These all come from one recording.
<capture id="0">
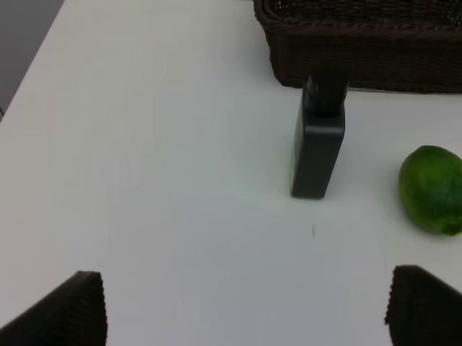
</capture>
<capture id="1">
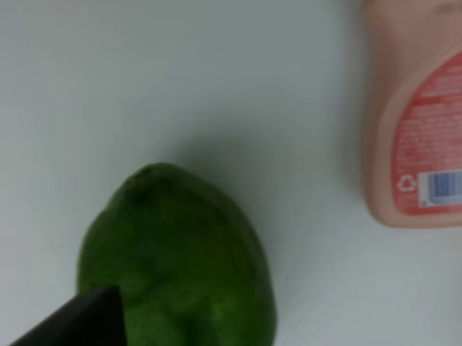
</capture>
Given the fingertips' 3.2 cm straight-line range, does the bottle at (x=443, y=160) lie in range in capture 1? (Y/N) N
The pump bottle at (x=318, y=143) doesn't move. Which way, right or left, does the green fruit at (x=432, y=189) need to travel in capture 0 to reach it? Left
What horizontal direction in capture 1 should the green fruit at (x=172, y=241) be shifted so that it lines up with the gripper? Right
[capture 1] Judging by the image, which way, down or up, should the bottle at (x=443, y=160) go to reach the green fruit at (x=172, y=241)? Down
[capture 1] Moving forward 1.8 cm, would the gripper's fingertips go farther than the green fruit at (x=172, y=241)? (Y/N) N
